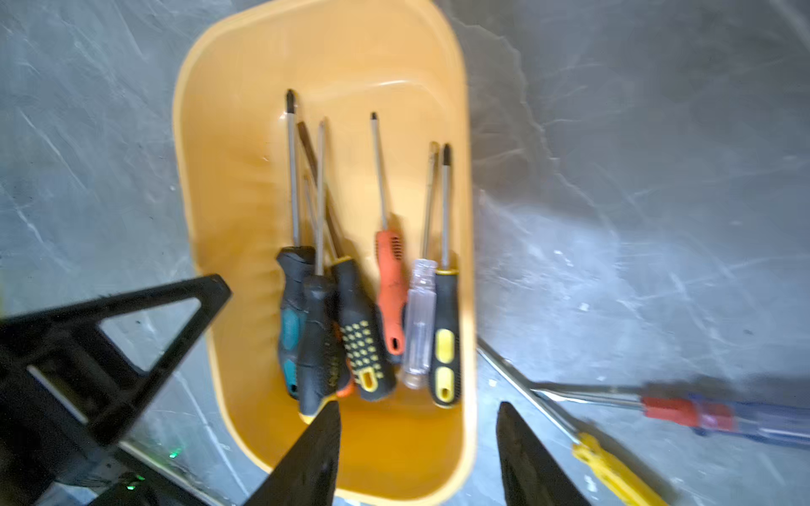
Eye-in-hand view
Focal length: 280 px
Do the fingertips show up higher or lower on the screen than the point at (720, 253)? lower
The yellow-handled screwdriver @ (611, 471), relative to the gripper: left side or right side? right
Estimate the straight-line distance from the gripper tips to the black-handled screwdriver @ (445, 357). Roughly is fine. approximately 80 mm
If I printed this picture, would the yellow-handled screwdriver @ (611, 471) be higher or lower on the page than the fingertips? lower
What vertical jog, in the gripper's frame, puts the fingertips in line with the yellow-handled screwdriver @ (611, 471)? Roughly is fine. down: 105 mm
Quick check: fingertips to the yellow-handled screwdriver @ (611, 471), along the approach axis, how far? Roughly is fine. approximately 40 mm
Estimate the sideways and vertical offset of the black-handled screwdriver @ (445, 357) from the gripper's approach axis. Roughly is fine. right: 22 mm; down: 41 mm
